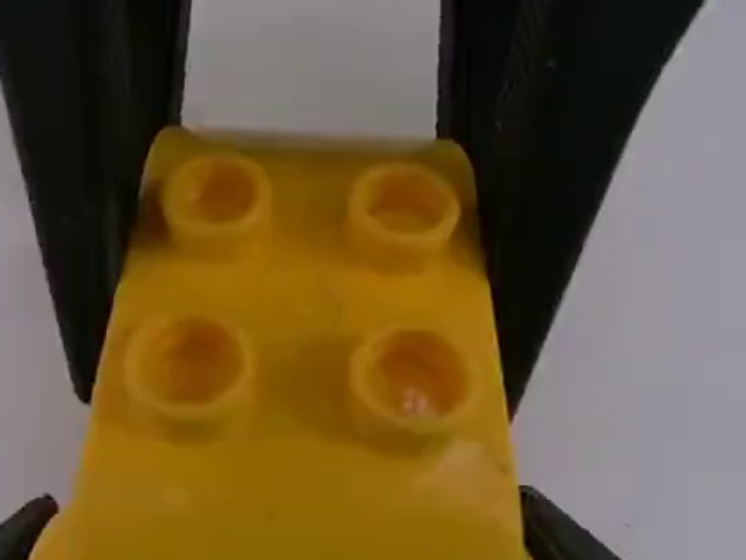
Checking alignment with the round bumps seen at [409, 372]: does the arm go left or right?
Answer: Right.
